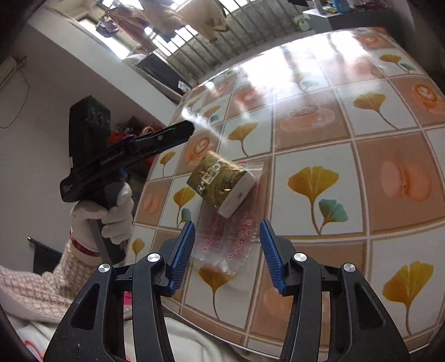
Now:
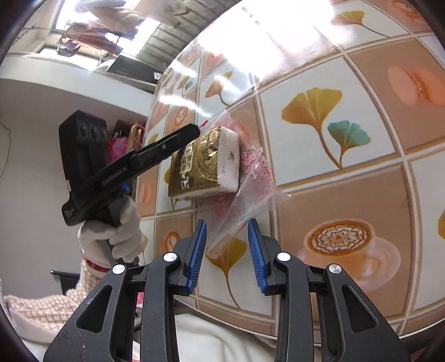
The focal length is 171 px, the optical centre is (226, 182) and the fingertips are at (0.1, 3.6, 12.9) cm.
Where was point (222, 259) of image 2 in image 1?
[213, 278]
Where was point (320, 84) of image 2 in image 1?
[325, 164]
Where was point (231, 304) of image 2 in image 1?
[212, 315]
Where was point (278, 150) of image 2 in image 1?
[277, 208]
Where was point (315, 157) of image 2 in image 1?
[303, 222]
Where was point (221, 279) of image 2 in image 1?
[209, 294]
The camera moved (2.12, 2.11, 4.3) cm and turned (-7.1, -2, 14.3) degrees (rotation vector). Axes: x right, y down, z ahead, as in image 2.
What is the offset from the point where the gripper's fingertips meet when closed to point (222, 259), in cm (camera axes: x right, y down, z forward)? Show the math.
Match in image 1: (213, 278)
Lens distortion: too large to triangulate
Estimated depth ≈ 16.6 cm
Right of the camera ≈ -0.4 cm
Down from the camera ≈ 8.1 cm
Offset = (right, down, depth) - fingertips = (-0.4, 8.1, 16.6) - (0.1, 3.6, 12.9) = (-0.5, 4.5, 3.7) cm
Between the fingers? no
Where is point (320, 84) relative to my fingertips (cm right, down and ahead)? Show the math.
Match in image 1: (325, 164)
Lens distortion: too large to triangulate
Estimated depth ≈ 12.1 cm
Right of the camera ≈ 8.7 cm
Down from the camera ≈ -9.0 cm
Offset = (right, down, depth) - fingertips = (8.7, -9.0, 12.1) - (0.1, 3.6, 12.9) = (8.6, -12.6, -0.8) cm
Between the fingers? no
